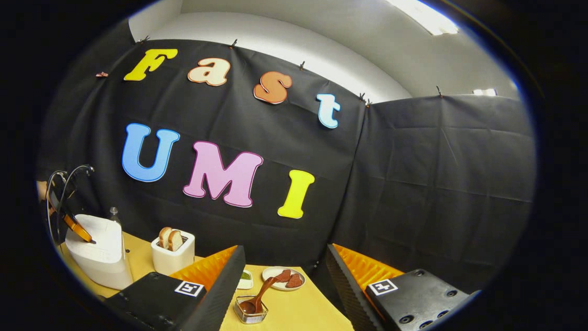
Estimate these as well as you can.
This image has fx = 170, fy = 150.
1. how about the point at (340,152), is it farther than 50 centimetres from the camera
Yes
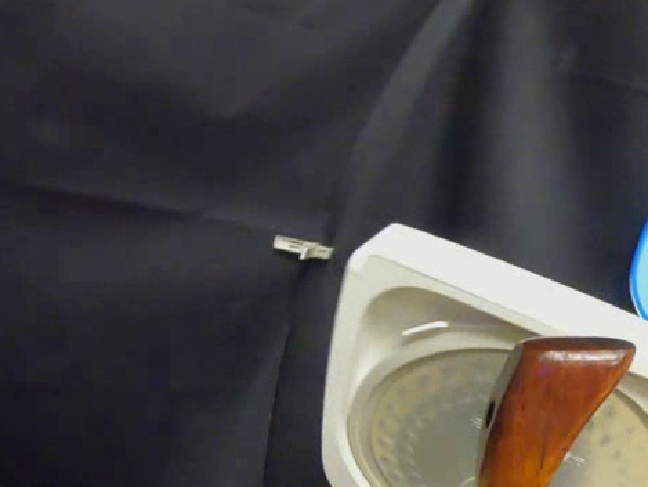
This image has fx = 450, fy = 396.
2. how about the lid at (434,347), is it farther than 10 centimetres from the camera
Yes
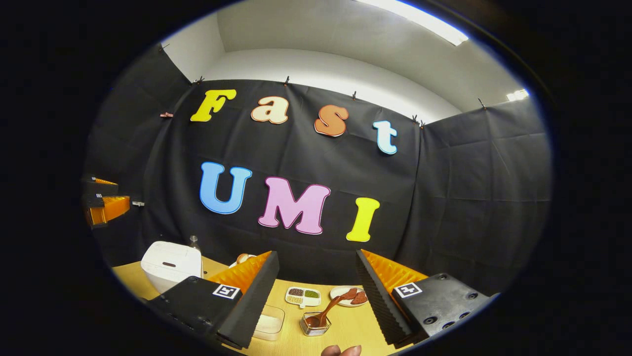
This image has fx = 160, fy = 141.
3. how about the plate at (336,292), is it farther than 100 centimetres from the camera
No
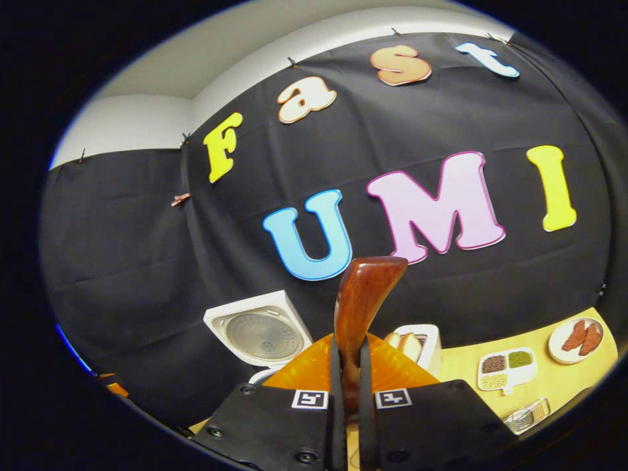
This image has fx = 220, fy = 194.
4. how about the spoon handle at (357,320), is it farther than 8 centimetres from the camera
Yes
